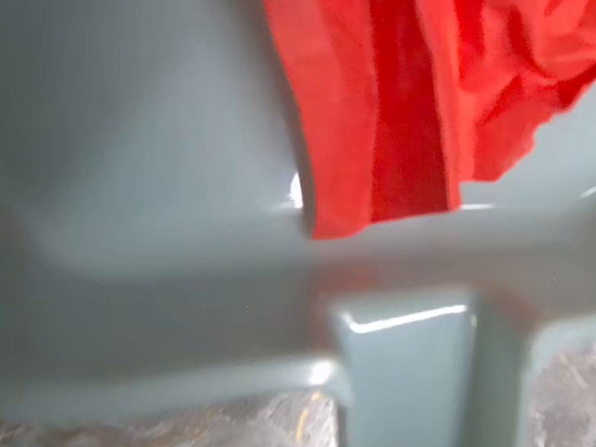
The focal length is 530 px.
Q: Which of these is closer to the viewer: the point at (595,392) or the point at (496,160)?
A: the point at (496,160)
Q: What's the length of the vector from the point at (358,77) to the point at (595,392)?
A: 14.7 cm
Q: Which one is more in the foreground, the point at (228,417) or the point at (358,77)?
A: the point at (358,77)
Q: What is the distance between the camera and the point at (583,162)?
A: 8.6 cm
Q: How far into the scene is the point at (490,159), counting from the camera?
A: 7.7 cm
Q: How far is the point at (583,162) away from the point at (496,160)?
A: 2.2 cm
